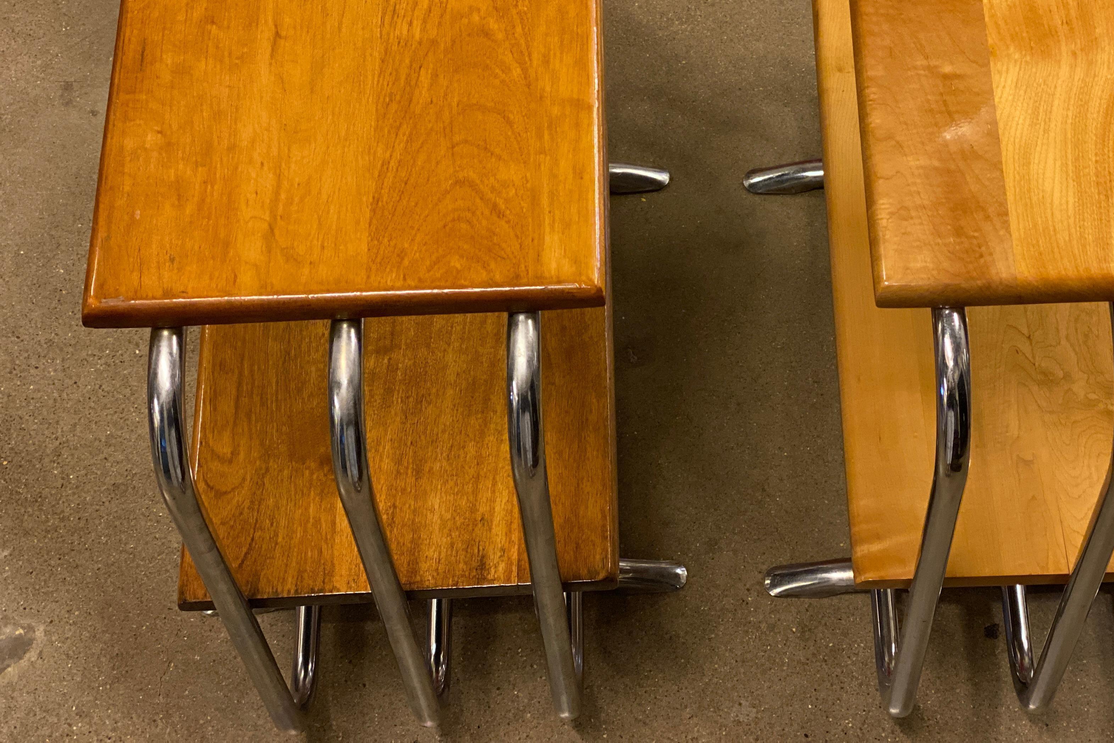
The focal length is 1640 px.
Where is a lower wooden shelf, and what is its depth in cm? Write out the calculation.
Position in the image: (406, 456)
Opposite edges: (196, 469), (612, 443)
Span in the image = sqrt((612 - 196)^2 + (469 - 443)^2) = 417 px
True span ≈ 37.7 cm
Depth = focal length * true span / span in the image = 1640 * 37.7 / 417 = 148.3 cm
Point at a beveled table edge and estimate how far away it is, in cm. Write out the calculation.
Position in the image: (333, 304)
Opposite edges: (80, 317), (603, 296)
Span in the image = sqrt((603 - 80)^2 + (317 - 296)^2) = 523 px
True span ≈ 37.8 cm
Depth = focal length * true span / span in the image = 1640 * 37.8 / 523 = 118.5 cm
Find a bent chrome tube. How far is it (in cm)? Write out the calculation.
Position in the image: (936, 522)
Opposite edges: (897, 716), (962, 310)
Span in the image = sqrt((962 - 897)^2 + (716 - 310)^2) = 411 px
True span ≈ 33.0 cm
Depth = focal length * true span / span in the image = 1640 * 33.0 / 411 = 131.7 cm
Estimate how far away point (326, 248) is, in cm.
119.1
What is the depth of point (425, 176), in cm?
121.4
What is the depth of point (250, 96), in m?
1.233
